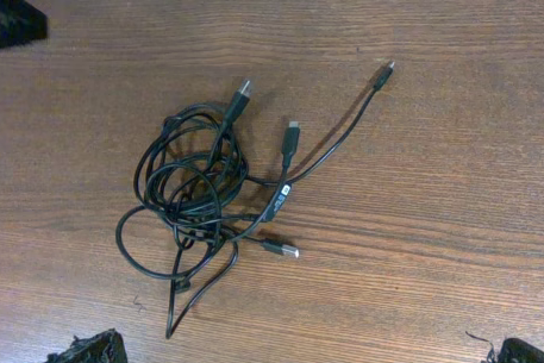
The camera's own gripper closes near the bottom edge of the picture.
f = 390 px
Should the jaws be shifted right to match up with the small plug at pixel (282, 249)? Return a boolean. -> false
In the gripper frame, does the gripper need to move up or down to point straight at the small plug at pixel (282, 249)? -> The gripper should go down.
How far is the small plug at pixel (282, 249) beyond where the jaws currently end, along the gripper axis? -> Something like 20.8 cm.
